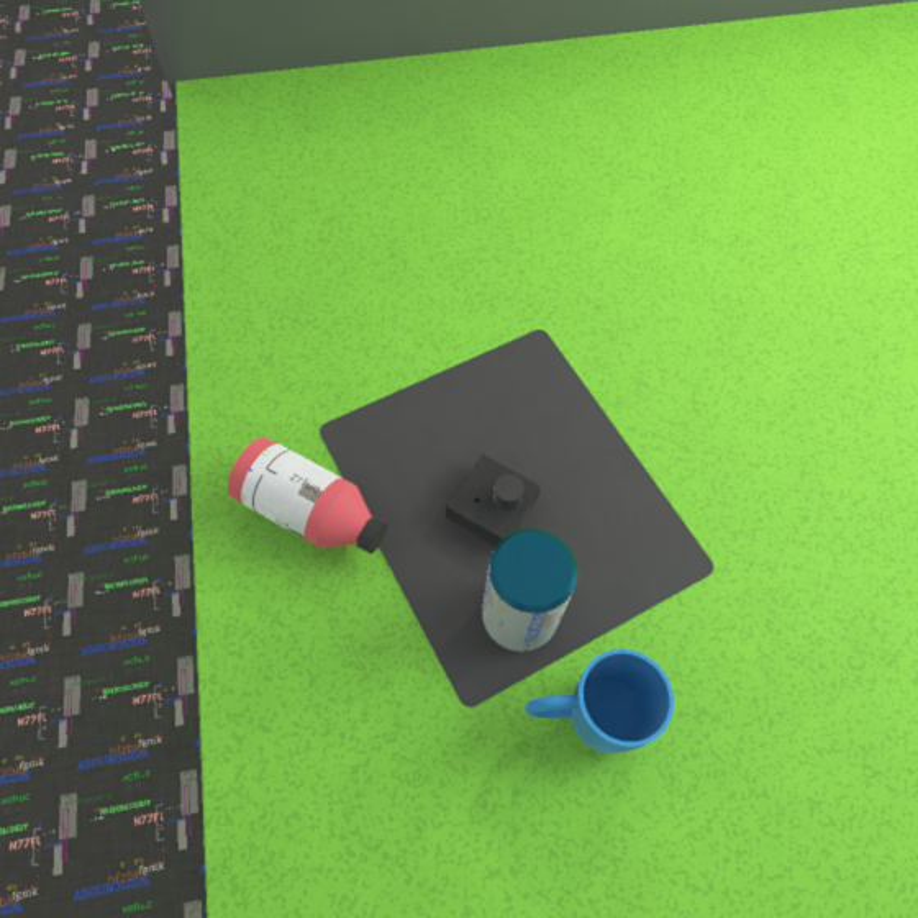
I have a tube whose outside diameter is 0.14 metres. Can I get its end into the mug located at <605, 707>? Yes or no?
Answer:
No
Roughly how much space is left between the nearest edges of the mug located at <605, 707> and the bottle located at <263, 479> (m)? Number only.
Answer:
0.18
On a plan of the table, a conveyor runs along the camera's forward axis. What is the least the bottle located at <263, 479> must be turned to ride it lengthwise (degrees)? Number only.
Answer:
62
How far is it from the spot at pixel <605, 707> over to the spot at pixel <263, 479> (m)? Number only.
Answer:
0.35
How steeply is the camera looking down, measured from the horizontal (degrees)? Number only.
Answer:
63
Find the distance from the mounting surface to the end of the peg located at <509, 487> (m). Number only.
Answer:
0.02
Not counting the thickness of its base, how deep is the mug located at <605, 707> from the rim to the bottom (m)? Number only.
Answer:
0.07
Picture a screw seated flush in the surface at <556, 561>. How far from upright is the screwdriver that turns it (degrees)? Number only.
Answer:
0
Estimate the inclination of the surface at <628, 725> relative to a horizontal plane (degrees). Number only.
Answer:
0
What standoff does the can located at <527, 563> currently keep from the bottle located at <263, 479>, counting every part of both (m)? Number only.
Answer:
0.10
